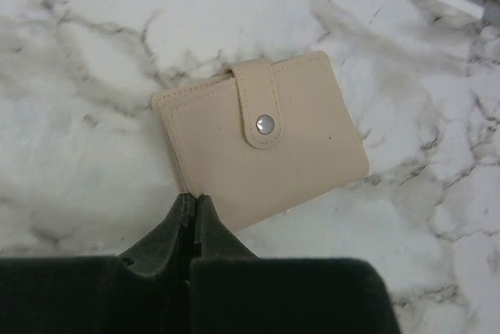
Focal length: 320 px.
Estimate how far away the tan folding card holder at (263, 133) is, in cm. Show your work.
Actual size ≈ 7.7 cm
Opposite edges: (233, 63), (288, 209)
Size in the image = sqrt((288 - 233)^2 + (209 - 63)^2) = 156 px
Depth = focal length * actual size / size in the image = 320 * 7.7 / 156 = 15.8 cm
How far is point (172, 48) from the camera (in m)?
0.166
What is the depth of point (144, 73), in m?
0.163
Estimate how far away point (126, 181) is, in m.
0.160
